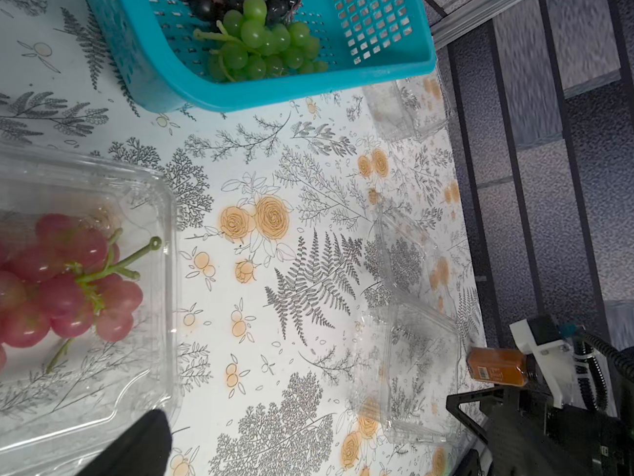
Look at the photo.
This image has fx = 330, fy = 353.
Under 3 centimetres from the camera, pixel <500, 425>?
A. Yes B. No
B

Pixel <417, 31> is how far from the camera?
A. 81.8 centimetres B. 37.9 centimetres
B

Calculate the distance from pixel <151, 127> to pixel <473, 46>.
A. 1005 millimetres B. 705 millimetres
B

